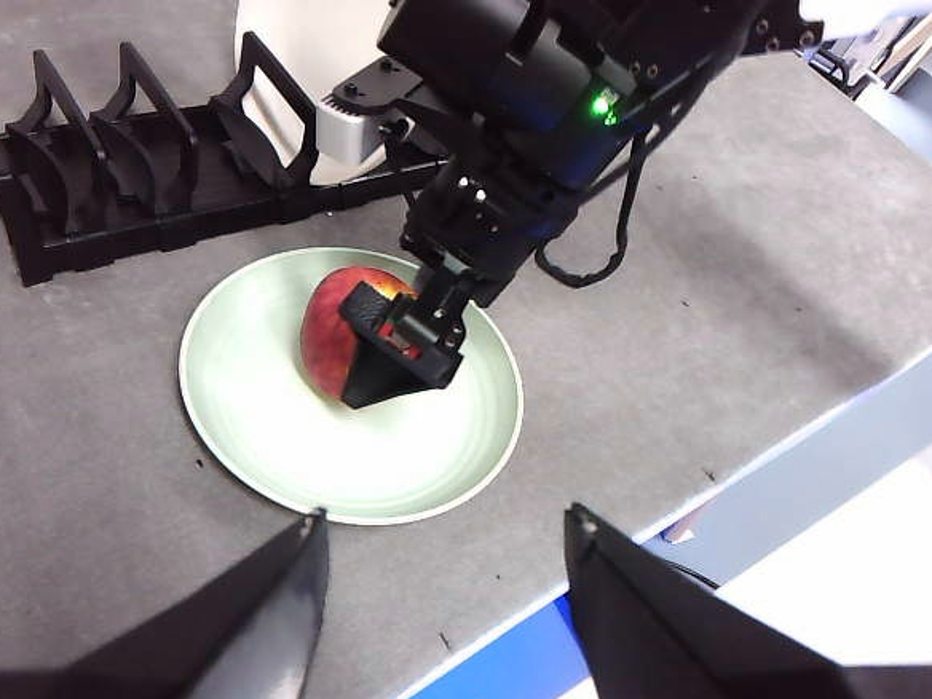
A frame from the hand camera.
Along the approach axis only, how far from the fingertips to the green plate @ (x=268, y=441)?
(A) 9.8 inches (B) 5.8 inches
(A)
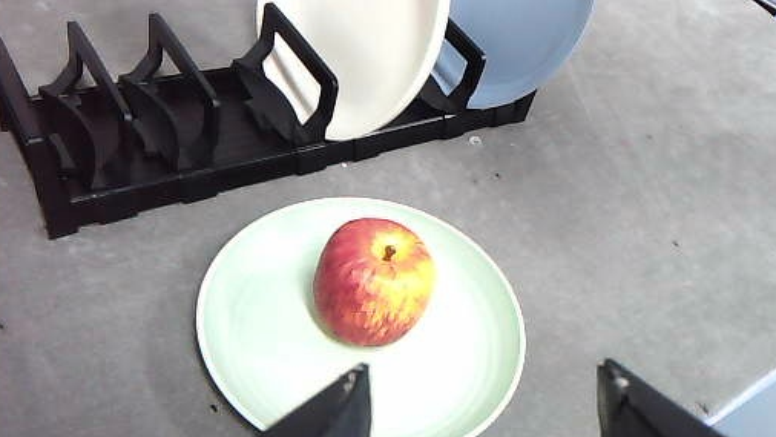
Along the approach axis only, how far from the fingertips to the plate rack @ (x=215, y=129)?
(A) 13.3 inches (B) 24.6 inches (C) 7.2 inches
(A)
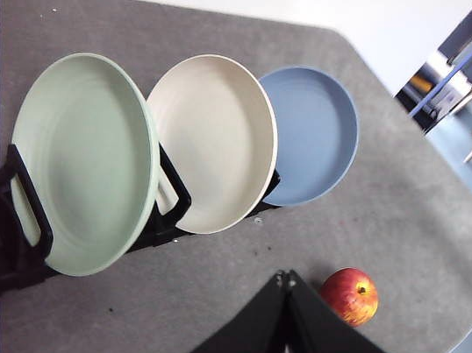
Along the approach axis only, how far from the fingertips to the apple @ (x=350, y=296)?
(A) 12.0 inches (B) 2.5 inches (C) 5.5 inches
(A)
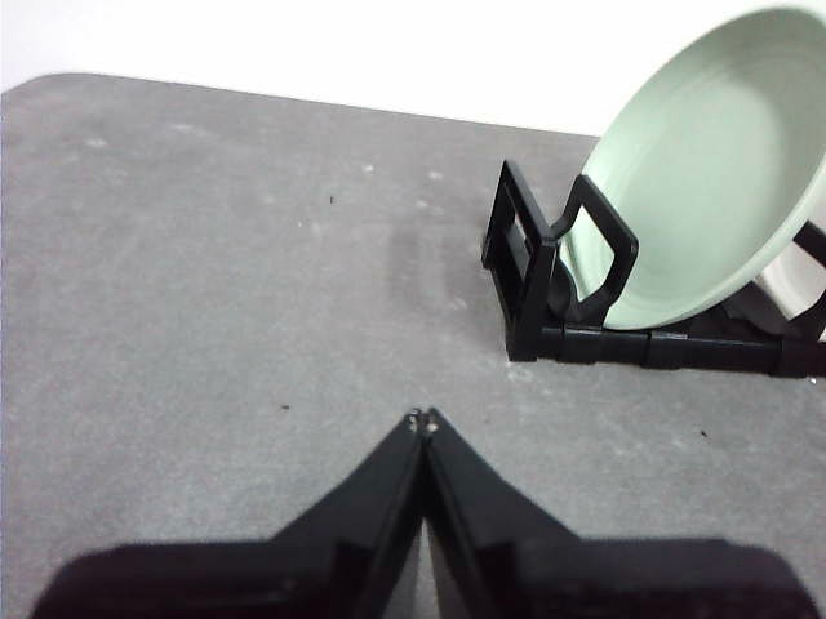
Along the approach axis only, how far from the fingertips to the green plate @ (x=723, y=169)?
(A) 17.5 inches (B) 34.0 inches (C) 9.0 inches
(C)
